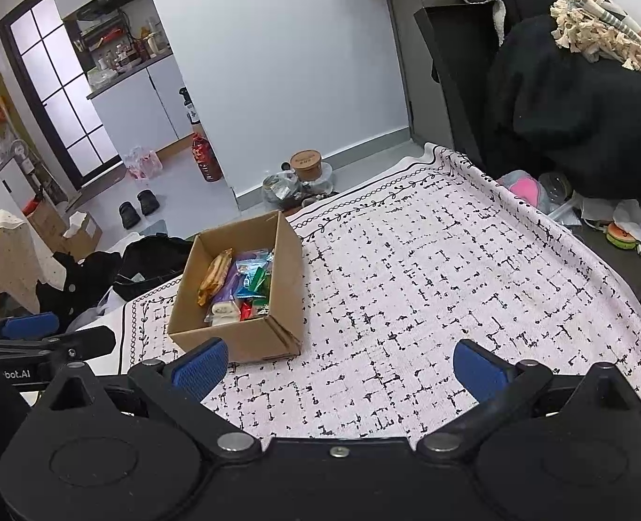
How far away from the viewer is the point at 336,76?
1.393m

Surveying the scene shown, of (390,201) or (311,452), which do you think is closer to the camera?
(311,452)

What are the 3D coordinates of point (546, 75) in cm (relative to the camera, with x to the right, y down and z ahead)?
(33.8, -28.1, 39.5)

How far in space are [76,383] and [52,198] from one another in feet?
11.314

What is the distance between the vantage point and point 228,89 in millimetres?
1302

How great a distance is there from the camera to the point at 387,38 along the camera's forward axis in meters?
1.327

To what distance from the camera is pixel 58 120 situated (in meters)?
2.314

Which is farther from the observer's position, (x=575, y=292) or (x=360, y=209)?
(x=360, y=209)

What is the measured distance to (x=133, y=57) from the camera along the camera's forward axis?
202.4 centimetres

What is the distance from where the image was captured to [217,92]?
1.297 m

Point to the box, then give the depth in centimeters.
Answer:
[259, 341], 42.5 centimeters

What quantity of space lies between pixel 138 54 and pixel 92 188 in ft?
4.113

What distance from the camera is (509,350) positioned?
35.8 cm

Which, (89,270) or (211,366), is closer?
(211,366)

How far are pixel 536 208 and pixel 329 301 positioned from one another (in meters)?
0.354

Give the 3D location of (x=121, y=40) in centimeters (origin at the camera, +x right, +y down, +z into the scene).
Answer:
(-162.7, -174.0, 207.2)

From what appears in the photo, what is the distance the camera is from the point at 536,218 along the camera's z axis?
42.1cm

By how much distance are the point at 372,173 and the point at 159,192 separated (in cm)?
136.4
